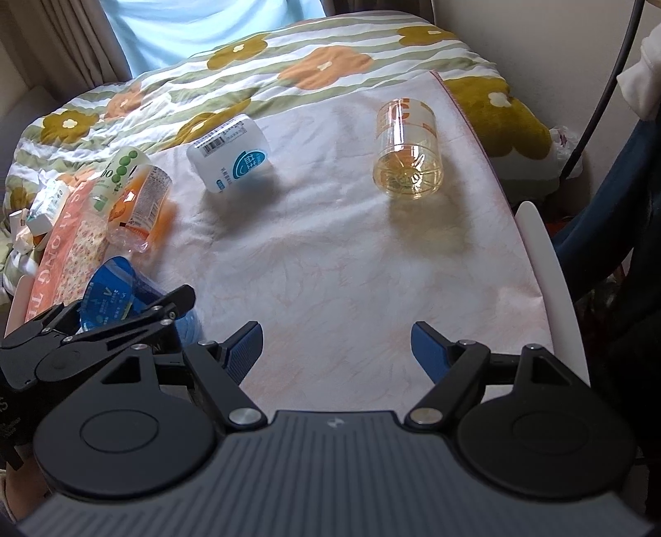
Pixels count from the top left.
1. Depth to the spot at (411, 274), please. In centimeters, please.
around 23.1cm
2. From this vantage point, how far off is the spot at (441, 100), in centimeters?
around 32.6cm
3. What's the z-distance of the spot at (518, 316) from the camera, in centimeters?
around 18.8cm
4. which is deeper the spot at (203, 321) or the spot at (464, 345)
the spot at (203, 321)
